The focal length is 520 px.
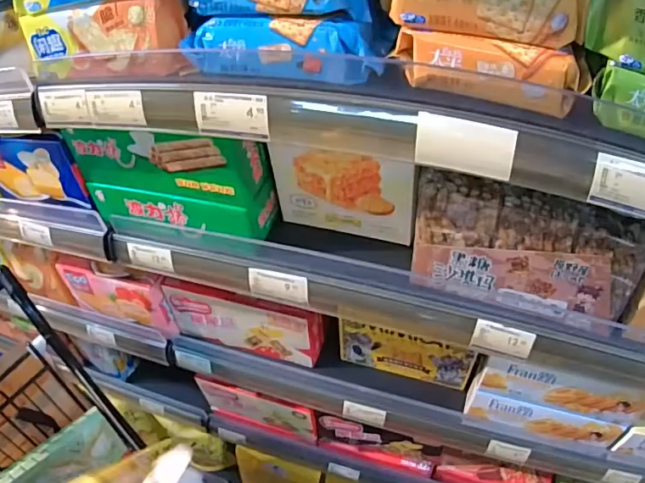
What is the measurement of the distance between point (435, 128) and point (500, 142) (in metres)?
0.049

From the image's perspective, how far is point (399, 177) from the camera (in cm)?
51.8

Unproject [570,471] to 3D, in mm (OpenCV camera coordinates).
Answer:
(426, 350, 727)

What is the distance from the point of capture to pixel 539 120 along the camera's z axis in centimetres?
35.2

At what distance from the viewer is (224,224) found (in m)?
0.574

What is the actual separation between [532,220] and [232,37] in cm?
29.6

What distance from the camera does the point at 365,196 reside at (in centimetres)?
54.8

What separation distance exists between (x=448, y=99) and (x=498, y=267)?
0.187 m

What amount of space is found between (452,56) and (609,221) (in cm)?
21.8

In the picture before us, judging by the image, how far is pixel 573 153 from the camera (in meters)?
0.352

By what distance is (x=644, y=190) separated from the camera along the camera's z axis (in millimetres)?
336

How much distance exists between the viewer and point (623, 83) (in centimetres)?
31.3

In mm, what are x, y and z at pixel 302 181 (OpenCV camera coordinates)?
(-21, -64, 558)

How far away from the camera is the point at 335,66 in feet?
1.235

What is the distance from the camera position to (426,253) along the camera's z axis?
20.28 inches

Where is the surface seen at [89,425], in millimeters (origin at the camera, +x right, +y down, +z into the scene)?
(-372, 300, 749)
